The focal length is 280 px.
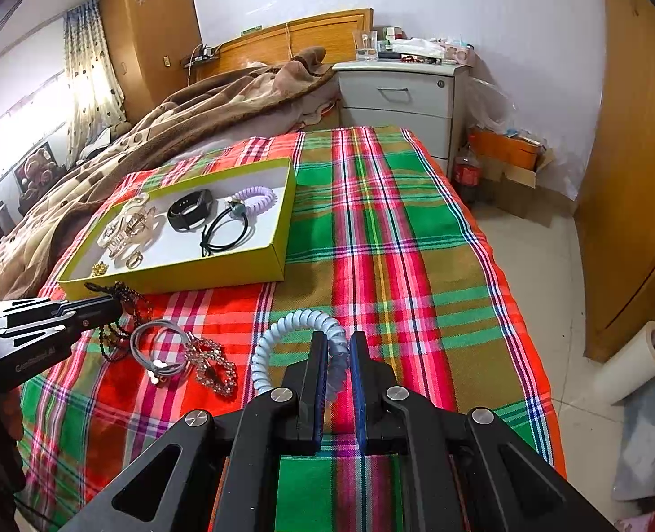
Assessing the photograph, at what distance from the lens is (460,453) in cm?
6.0

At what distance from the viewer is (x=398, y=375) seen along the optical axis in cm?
14.3

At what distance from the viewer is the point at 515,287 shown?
2.467 ft

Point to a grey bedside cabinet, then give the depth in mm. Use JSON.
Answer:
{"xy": [401, 105], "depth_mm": 756}

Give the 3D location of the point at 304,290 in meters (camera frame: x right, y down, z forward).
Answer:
(-0.017, 0.017, 0.196)

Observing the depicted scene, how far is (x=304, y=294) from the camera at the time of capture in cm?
19.4

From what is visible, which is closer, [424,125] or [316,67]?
[424,125]

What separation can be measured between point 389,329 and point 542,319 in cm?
80.1

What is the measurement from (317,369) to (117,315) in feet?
0.600

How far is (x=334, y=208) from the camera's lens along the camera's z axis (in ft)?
0.843

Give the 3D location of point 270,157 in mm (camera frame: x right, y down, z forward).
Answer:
(-80, -152, 362)

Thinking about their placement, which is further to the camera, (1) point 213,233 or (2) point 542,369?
(1) point 213,233

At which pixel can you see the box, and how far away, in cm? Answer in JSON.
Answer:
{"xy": [230, 271], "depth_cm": 19.0}

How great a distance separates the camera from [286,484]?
10.5 cm

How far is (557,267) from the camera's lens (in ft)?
2.520

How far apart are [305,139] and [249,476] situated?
1.376ft

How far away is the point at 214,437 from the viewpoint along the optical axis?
0.204ft

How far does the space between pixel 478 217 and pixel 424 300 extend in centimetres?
100.1

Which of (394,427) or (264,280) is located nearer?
(394,427)
